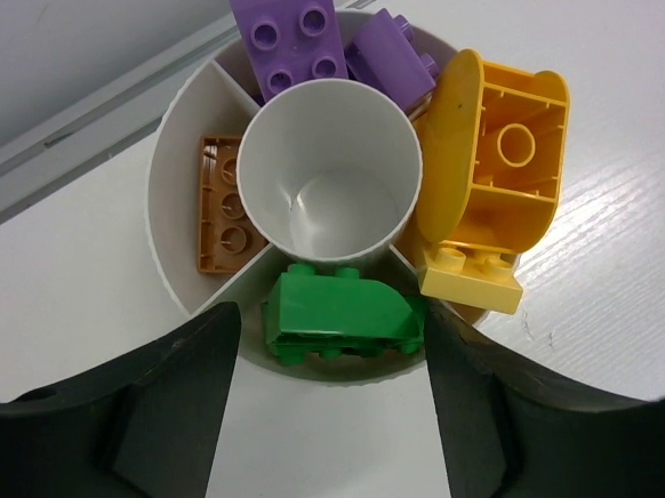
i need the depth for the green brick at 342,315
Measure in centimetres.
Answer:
13.9cm
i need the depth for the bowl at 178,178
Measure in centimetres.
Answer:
19.3cm
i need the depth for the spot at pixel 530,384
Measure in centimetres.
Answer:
7.7cm
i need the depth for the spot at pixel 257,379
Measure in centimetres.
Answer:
25.6cm
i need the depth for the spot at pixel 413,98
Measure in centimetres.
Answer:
15.3cm
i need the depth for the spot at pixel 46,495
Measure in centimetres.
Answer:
6.2cm
